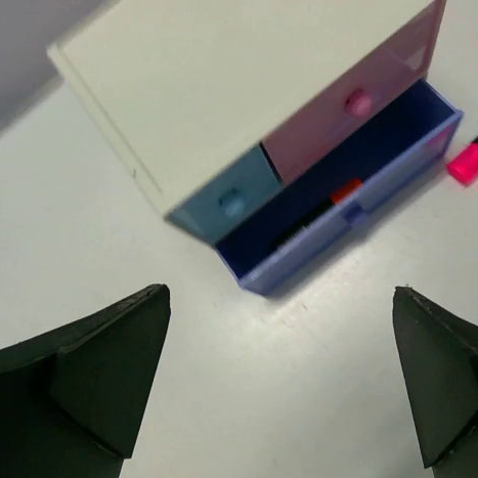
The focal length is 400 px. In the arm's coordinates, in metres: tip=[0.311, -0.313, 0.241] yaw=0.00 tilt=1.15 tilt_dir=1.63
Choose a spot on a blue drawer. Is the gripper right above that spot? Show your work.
Blue drawer: at (247, 184)
Where the gripper would land: (324, 332)
Gap right in the image ≈ -0.042 m
Gap up in the image ≈ 0.092 m
Image right, in the arm's axes = (cos(yaw), sin(yaw)) = (cos(0.00), sin(0.00)) = (1.000, 0.000)
Image up, in the arm's axes = (-sin(yaw), cos(yaw)) = (0.000, 1.000)
Move = gap right * image right + gap up * image up = -0.042 * (1.000, 0.000) + 0.092 * (0.000, 1.000) = (-0.042, 0.092) m
Goal = tip + move = (0.311, -0.313) + (-0.042, 0.092) = (0.269, -0.221) m
Length of the move = sqrt((-0.042)^2 + 0.092^2) = 0.101 m
Lined up (within 0.02 m)? 0.101 >= 0.02, so no
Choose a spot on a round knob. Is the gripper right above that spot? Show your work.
Round knob: at (358, 104)
Where the gripper would land: (324, 332)
Gap right in the image ≈ 0.036 m
Gap up in the image ≈ 0.149 m
Image right, in the arm's axes = (cos(yaw), sin(yaw)) = (cos(0.00), sin(0.00)) = (1.000, 0.000)
Image up, in the arm's axes = (-sin(yaw), cos(yaw)) = (0.000, 1.000)
Move = gap right * image right + gap up * image up = 0.036 * (1.000, 0.000) + 0.149 * (0.000, 1.000) = (0.036, 0.149) m
Goal = tip + move = (0.311, -0.313) + (0.036, 0.149) = (0.347, -0.164) m
Length of the move = sqrt(0.036^2 + 0.149^2) = 0.153 m
Lined up (within 0.02 m)? 0.153 >= 0.02, so no
